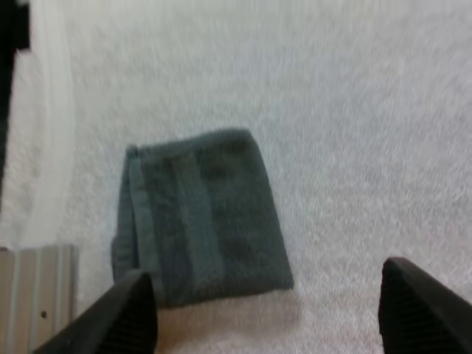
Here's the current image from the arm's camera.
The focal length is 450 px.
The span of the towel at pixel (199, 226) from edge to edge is 0.138 m.
